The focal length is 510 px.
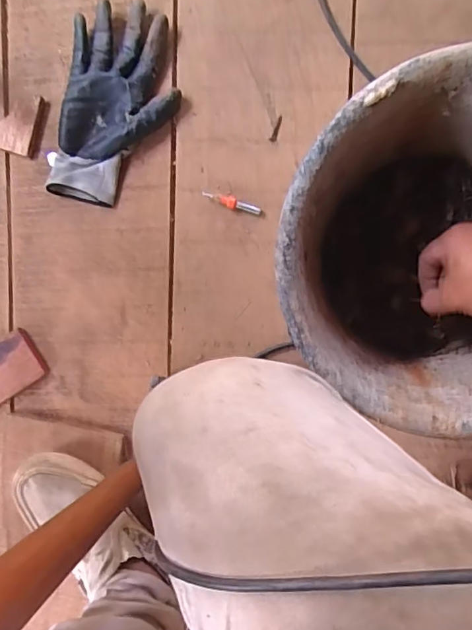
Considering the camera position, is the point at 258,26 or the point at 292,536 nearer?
the point at 292,536

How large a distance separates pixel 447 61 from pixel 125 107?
1.137 ft

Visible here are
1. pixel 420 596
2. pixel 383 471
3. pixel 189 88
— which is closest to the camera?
pixel 420 596

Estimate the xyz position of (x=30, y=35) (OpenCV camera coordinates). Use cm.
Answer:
(-23.2, -31.3, 60.2)

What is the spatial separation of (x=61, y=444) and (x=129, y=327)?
0.165m

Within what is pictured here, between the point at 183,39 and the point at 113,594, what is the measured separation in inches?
23.15

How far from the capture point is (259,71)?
57.6cm

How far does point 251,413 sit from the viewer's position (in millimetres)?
296

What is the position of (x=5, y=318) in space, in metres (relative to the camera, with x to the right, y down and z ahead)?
(-0.279, 0.005, 0.625)

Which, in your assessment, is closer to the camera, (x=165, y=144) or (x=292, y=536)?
(x=292, y=536)

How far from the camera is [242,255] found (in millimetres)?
591

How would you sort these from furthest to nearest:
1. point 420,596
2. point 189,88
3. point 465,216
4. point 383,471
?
1. point 189,88
2. point 465,216
3. point 383,471
4. point 420,596

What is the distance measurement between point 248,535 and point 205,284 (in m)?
0.363

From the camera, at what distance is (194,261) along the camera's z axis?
59.5cm

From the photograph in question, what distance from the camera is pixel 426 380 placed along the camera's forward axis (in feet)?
1.531

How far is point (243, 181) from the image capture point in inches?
23.05

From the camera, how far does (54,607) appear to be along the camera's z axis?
634mm

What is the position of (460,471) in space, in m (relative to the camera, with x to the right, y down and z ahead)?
(0.252, 0.175, 0.565)

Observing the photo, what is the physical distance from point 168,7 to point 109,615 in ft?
2.065

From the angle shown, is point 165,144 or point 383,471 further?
point 165,144

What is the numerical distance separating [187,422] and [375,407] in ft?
0.531

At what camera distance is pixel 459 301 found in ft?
1.405

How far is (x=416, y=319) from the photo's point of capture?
0.551 metres
